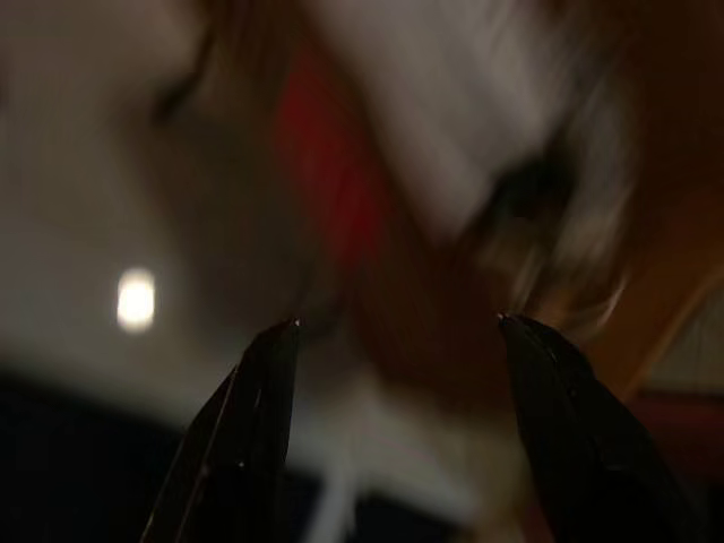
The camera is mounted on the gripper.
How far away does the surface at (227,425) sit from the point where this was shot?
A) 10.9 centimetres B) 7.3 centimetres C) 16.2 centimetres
B
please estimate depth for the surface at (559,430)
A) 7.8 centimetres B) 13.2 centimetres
A
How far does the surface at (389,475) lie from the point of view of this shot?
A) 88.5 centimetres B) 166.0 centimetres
A
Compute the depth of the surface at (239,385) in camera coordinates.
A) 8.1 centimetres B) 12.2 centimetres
A
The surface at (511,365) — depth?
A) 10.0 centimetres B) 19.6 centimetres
A
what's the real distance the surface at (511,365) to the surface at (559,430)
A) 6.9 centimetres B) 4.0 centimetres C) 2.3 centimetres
C
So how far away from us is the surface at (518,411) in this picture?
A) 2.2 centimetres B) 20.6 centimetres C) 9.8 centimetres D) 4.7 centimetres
C
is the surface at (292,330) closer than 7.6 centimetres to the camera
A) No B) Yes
A
